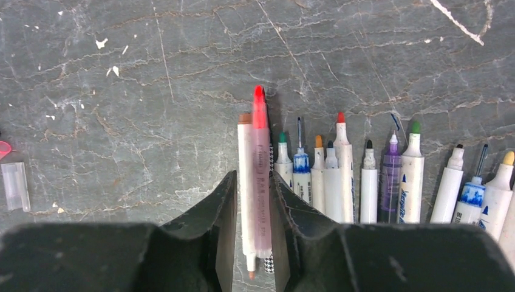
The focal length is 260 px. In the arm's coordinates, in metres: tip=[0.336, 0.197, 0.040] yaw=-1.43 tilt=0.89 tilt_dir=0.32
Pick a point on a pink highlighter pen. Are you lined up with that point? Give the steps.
Pink highlighter pen: at (260, 120)
Going straight down, the gripper lands at: (260, 172)
Error right in the picture ≈ 0.001 m
Error up in the picture ≈ 0.033 m
Picture right, in the arm's axes = (cos(yaw), sin(yaw)) = (cos(-1.43), sin(-1.43)) = (0.140, -0.990)
Picture up, in the arm's axes = (-sin(yaw), cos(yaw)) = (0.990, 0.140)
Move = error right × picture right + error up × picture up = 0.001 × (0.140, -0.990) + 0.033 × (0.990, 0.140) = (0.033, 0.004) m
Target = tip + move = (0.336, 0.197) + (0.033, 0.004) = (0.369, 0.201) m
Length of the move = √(0.033² + 0.004²) = 0.033 m
Lined up (within 0.02 m)? 0.033 ≥ 0.02, so no
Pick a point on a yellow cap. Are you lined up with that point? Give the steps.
Yellow cap: at (508, 159)
Going straight down, the gripper lands at: (260, 172)
Error right in the picture ≈ 0.138 m
Error up in the picture ≈ 0.010 m
Picture right, in the arm's axes = (cos(yaw), sin(yaw)) = (cos(-1.43), sin(-1.43)) = (0.140, -0.990)
Picture up, in the arm's axes = (-sin(yaw), cos(yaw)) = (0.990, 0.140)
Move = error right × picture right + error up × picture up = 0.138 × (0.140, -0.990) + 0.010 × (0.990, 0.140) = (0.029, -0.135) m
Target = tip + move = (0.336, 0.197) + (0.029, -0.135) = (0.365, 0.062) m
Length of the move = √(0.029² + (-0.135)²) = 0.138 m
Lined up (within 0.02 m)? 0.138 ≥ 0.02, so no
